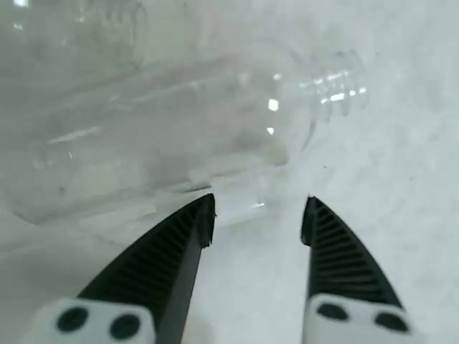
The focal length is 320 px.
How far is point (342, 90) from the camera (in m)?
0.12
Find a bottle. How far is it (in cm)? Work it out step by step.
Pixel: (155, 134)
Endpoints: (164, 65), (199, 191)
Size in the image = sqrt((199 - 164)^2 + (191 - 65)^2) = 131 px
Real size ≈ 5.5 cm
Distance = focal length * real size / size in the image = 320 * 5.5 / 131 = 13.4 cm
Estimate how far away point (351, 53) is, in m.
0.12
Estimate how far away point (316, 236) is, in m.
0.11
